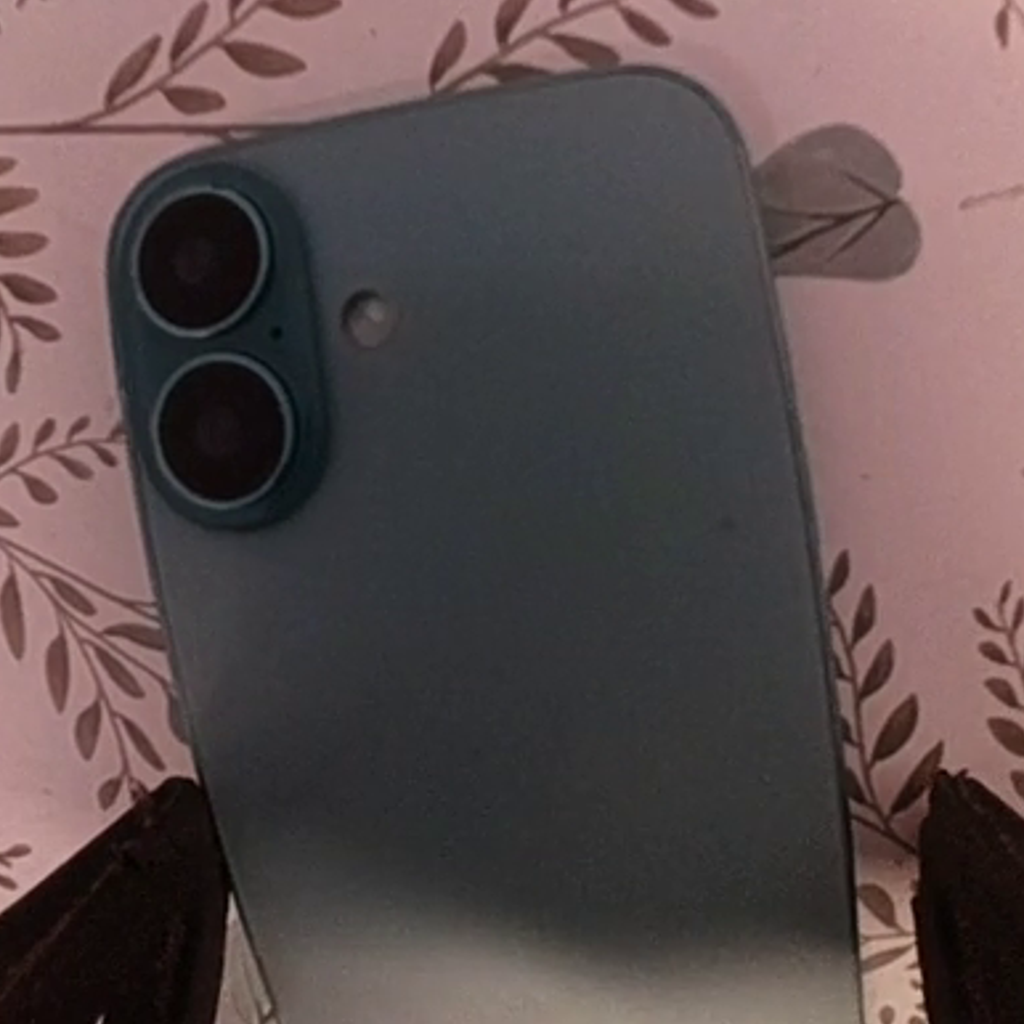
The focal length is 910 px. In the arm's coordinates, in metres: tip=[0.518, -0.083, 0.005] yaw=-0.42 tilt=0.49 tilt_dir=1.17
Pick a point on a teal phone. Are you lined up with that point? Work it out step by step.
Teal phone: pixel (454, 364)
Where the gripper would land: (570, 837)
Error right in the image ≈ -0.012 m
Error up in the image ≈ 0.053 m
Image right, in the arm's axes = (cos(yaw), sin(yaw)) = (cos(-0.42), sin(-0.42)) = (0.913, -0.408)
Image up, in the arm's axes = (-sin(yaw), cos(yaw)) = (0.408, 0.913)
Move = error right · image right + error up · image up = -0.012 · (0.913, -0.408) + 0.053 · (0.408, 0.913) = (0.011, 0.053) m
Target = tip + move = (0.518, -0.083) + (0.011, 0.053) = (0.529, -0.030) m
Distance to move = √(0.011² + 0.053²) = 0.054 m
Lined up (within 0.02 m)? 0.054 ≥ 0.02, so no
